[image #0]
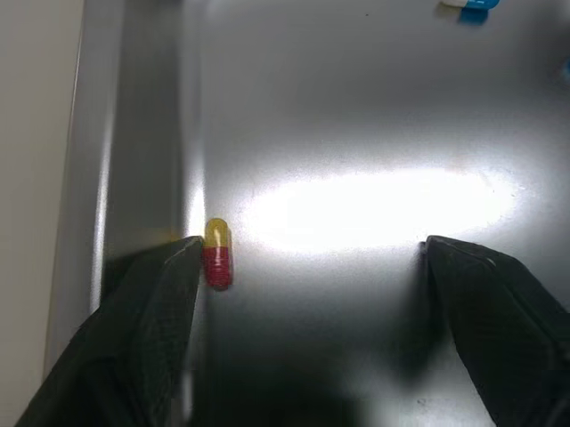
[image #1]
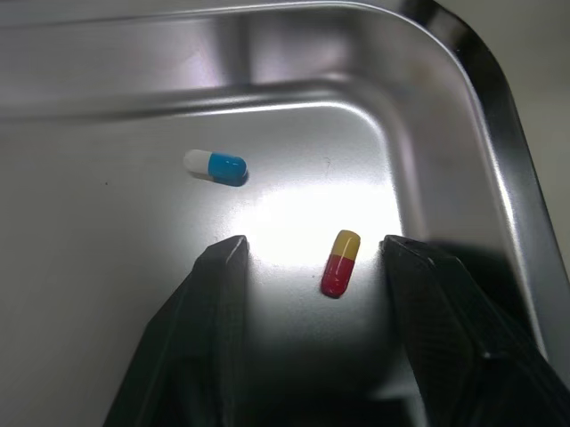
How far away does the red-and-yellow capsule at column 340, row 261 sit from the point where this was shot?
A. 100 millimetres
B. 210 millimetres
A. 100 millimetres
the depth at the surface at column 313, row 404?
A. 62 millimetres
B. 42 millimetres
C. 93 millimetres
C. 93 millimetres
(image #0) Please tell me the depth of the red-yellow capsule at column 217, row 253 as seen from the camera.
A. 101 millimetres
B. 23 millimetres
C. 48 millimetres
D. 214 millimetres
A. 101 millimetres
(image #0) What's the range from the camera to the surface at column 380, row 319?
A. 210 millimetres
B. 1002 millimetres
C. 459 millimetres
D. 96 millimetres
D. 96 millimetres
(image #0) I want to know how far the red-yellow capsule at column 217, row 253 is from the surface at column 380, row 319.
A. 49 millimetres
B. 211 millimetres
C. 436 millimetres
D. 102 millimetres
A. 49 millimetres
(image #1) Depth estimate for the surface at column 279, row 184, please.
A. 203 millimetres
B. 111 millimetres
B. 111 millimetres
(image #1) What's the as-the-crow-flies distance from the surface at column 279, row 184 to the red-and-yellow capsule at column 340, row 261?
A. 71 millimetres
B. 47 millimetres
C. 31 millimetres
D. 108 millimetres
C. 31 millimetres
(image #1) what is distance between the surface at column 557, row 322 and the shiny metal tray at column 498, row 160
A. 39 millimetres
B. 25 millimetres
A. 39 millimetres
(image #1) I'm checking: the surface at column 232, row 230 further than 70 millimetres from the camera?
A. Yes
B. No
A. Yes
